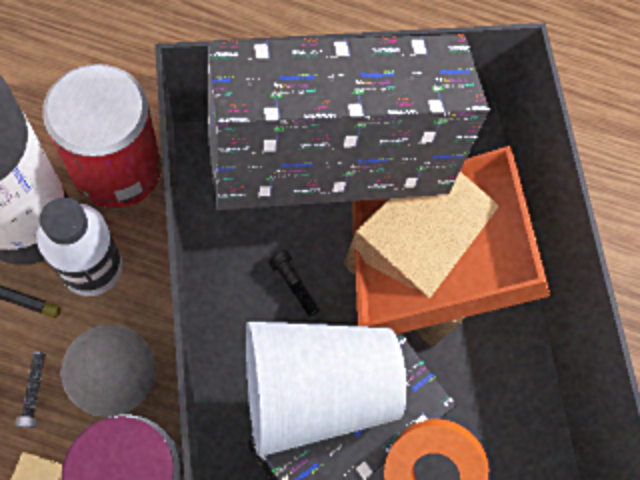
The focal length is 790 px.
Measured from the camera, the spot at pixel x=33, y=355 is 60.1 cm away.
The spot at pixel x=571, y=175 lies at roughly 58.4 cm from the camera.
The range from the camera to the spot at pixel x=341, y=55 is 51.1 cm.
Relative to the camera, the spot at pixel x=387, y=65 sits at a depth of 51.1 cm.
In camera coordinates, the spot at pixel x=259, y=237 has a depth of 65.6 cm.
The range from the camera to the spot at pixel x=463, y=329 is 64.7 cm.
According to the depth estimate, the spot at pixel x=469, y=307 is 53.8 cm from the camera.
